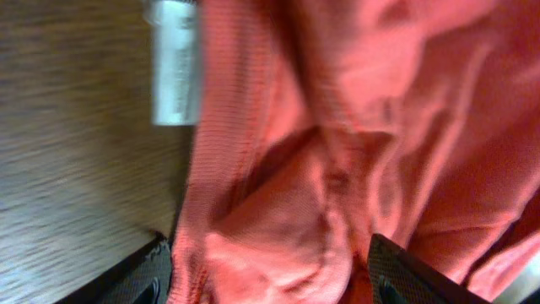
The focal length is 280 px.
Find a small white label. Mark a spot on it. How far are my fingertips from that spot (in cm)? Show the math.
Where the fingertips would meet: pixel (267, 249), depth ≈ 9.5 cm
Small white label: pixel (173, 62), depth ≈ 7.3 cm
Forward = object depth − fingertip depth = 7.3 − 9.5 = -2.2 cm
Right of the fingertips ≈ -2.5 cm
Down from the fingertips ≈ -5.7 cm
Distance = √(forward² + right² + down²) = √((-2.2)² + (-2.5)² + (-5.7)²) = 6.6 cm
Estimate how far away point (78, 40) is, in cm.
6.3
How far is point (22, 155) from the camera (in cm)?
6.7
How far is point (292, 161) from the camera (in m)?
0.103
